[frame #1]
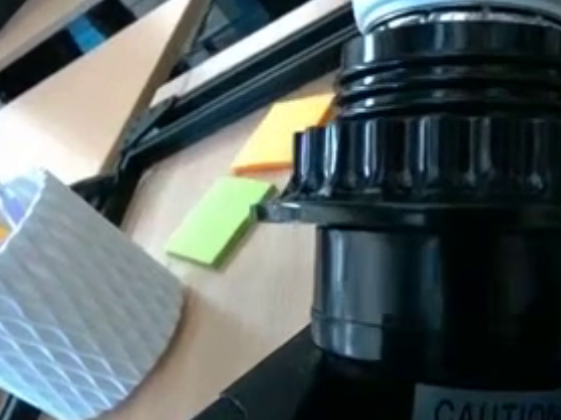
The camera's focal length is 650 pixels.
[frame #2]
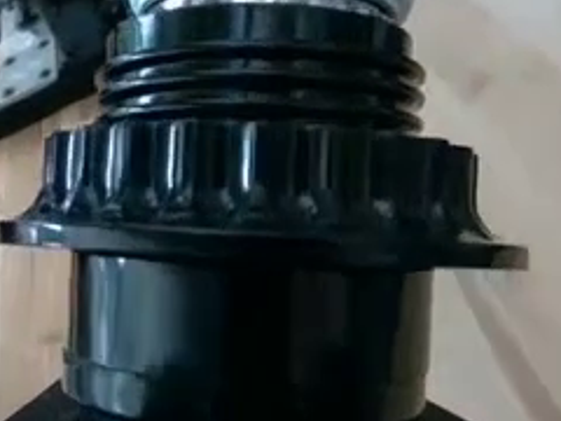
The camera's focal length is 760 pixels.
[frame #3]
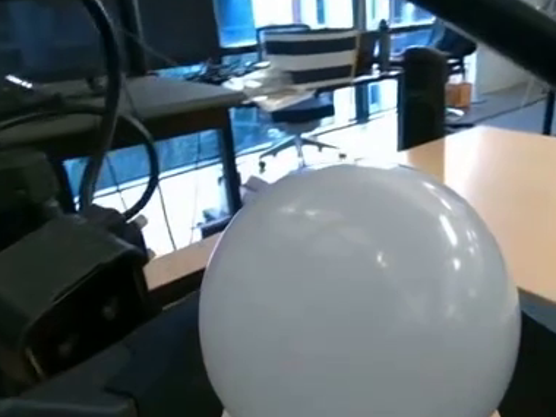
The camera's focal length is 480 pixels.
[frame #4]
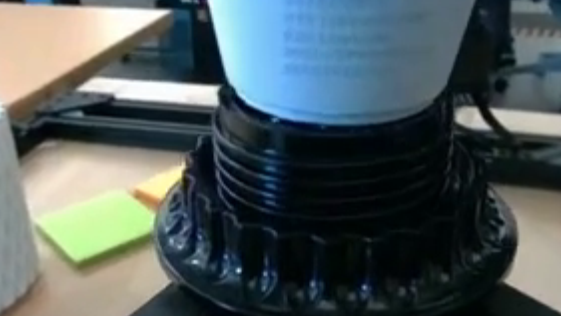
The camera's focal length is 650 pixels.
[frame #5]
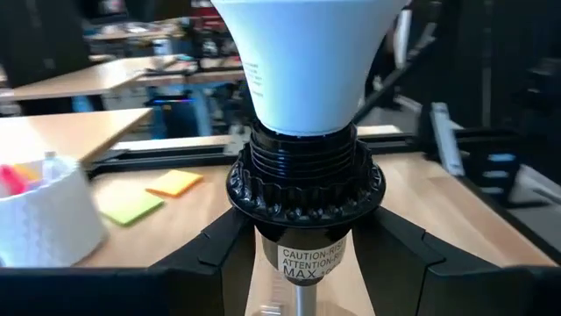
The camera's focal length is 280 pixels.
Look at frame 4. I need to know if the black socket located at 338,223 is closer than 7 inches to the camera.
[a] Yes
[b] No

a

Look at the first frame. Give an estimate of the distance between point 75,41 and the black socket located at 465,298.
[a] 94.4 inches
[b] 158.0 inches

a

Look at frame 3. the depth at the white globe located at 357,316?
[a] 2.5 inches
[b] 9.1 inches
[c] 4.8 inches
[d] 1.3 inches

a

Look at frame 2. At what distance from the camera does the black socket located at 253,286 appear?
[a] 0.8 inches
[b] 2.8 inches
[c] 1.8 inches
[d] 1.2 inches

b

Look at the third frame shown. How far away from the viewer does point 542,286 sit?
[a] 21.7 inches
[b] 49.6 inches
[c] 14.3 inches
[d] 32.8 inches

a

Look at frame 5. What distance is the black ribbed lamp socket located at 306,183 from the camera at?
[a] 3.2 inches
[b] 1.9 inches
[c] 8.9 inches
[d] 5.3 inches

a

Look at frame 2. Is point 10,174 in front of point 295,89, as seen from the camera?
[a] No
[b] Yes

a

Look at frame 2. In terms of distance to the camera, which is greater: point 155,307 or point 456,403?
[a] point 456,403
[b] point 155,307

a

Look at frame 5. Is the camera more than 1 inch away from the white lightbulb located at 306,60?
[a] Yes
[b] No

a

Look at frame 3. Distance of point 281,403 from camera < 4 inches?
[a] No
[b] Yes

b

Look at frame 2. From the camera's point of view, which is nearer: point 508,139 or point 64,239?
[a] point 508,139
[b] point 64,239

b

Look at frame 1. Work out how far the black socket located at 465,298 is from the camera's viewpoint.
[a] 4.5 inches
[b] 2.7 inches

b

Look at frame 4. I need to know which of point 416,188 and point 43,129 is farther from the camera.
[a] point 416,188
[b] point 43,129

b

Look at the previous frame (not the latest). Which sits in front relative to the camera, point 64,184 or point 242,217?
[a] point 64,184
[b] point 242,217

b

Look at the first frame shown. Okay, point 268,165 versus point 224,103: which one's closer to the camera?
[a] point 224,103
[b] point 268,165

b

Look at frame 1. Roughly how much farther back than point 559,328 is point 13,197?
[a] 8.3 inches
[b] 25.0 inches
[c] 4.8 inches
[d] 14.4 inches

d

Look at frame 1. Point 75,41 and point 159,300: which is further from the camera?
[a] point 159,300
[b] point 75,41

b

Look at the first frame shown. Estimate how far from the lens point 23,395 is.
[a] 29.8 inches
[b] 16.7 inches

b

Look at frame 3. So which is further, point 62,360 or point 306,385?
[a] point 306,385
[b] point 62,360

b

